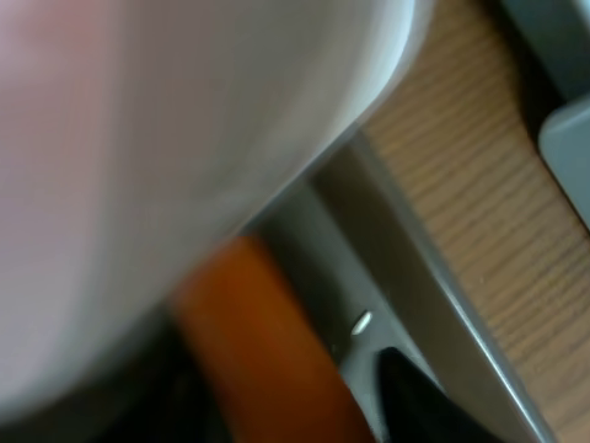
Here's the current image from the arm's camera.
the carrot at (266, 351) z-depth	3 inches
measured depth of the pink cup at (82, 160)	4 inches
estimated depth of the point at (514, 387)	5 inches
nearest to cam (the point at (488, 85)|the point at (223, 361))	the point at (223, 361)
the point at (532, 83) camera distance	5 inches
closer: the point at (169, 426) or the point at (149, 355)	the point at (169, 426)
